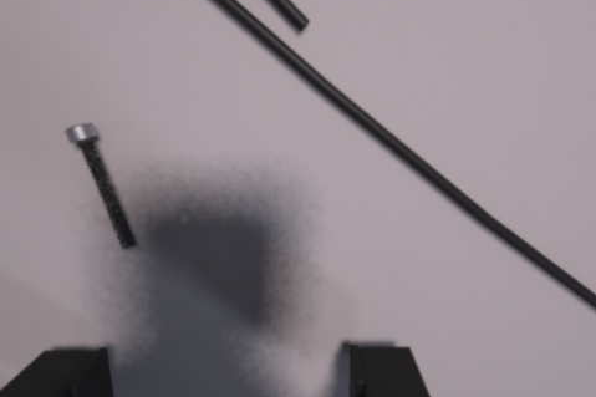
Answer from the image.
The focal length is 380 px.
Measured from the fingertips, the bolt is 6 cm away.
For pointing at pixel (502, 4), the required shift in the wrist image is up.
To bring the jaws onto pixel (227, 264) vertically in the wrist view, the gripper should travel 3 cm up.
In the gripper's frame, pixel (426, 90) sits relative to its pointing line, up or down, at 8 cm up.
Seen from the camera, pixel (227, 264) lies at a depth of 10 cm.
Measured left/right from the fingertips, pixel (426, 90) sits 5 cm right.
